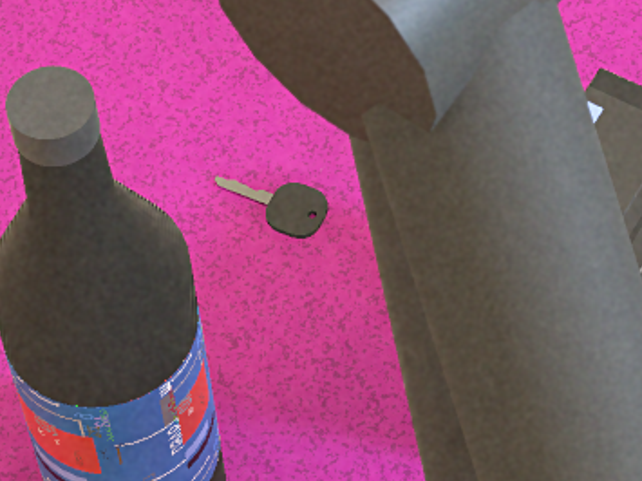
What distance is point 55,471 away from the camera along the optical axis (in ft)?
3.516

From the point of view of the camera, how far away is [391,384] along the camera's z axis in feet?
3.847

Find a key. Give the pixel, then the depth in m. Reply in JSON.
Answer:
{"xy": [286, 207], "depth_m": 1.219}

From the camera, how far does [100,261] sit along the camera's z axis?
3.112 feet

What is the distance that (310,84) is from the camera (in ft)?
1.965

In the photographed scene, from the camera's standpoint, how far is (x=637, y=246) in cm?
105.7

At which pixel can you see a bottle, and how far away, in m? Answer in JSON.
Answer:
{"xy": [103, 339], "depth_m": 0.968}

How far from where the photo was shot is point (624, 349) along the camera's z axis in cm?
58.5

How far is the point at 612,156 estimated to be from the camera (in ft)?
3.346
